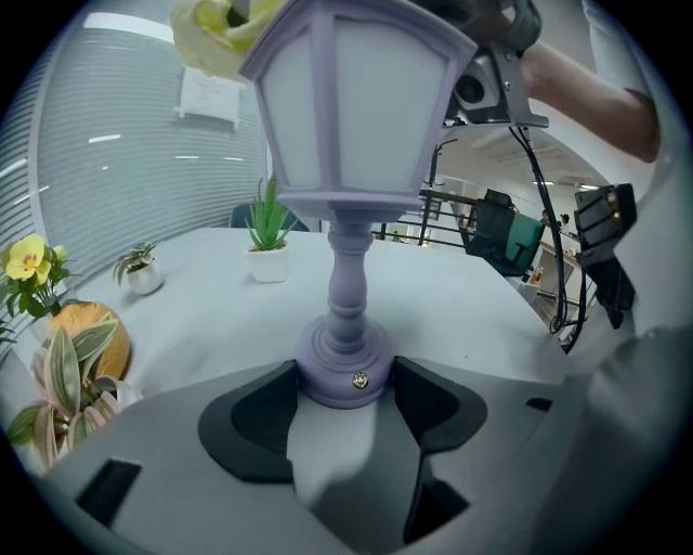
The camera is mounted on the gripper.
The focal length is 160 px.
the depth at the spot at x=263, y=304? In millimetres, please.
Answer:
169 millimetres
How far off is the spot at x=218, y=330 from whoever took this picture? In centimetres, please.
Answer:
13.0 centimetres
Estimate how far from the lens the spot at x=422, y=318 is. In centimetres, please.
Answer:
16.2 centimetres
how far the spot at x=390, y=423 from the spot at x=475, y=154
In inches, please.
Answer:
181.8 inches
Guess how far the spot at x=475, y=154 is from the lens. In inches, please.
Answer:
97.6 inches
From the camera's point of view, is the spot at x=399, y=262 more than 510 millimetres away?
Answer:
no
